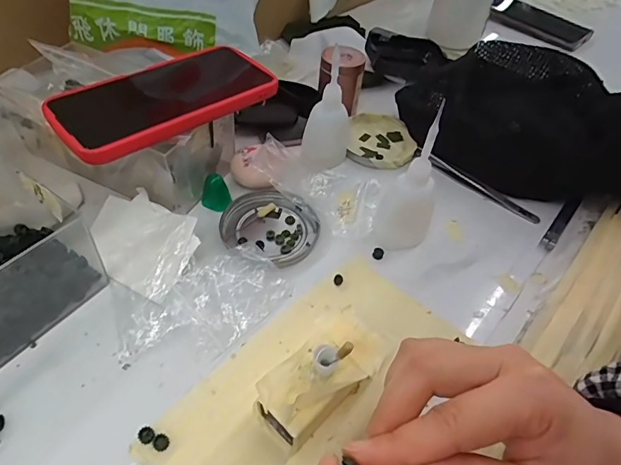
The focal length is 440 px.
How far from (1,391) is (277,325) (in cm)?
17.1

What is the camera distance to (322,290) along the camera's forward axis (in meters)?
0.326

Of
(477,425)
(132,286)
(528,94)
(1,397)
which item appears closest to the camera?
(477,425)

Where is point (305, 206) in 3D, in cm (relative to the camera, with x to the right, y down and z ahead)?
(-0.4, -2.2, 36.2)

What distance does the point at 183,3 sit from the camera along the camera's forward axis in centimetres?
45.3

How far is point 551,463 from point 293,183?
27.3 centimetres

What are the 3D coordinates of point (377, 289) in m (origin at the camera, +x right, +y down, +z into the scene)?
(0.051, 0.044, 0.329)

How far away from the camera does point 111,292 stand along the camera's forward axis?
309mm

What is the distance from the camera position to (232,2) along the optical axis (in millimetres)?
458

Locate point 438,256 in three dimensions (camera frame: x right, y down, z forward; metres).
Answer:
(0.105, 0.019, 0.357)

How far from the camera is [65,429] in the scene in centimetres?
25.2

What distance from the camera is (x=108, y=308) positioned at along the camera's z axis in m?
0.302

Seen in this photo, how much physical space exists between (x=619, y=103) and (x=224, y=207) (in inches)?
12.78

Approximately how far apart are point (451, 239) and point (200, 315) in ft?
0.708

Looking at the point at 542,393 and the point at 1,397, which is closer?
the point at 542,393

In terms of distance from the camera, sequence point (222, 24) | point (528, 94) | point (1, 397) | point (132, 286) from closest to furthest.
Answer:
point (1, 397) < point (132, 286) < point (528, 94) < point (222, 24)

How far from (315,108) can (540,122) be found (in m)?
0.188

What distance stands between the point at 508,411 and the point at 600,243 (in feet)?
0.871

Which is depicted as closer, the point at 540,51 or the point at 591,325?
the point at 591,325

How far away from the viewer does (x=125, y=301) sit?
0.304 meters

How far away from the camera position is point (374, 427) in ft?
0.616

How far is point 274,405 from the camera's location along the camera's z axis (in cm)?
23.0

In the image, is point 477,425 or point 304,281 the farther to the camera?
point 304,281
